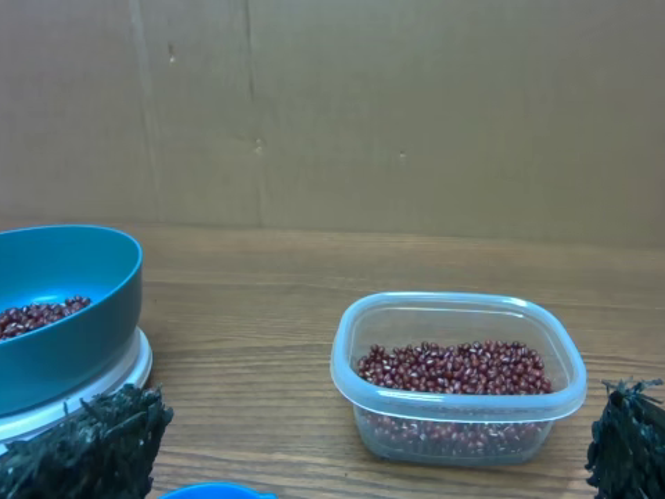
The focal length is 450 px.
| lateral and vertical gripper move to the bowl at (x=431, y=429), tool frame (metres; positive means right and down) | [+0.026, +0.135] |
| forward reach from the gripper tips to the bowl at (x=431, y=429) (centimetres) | 12.4 |
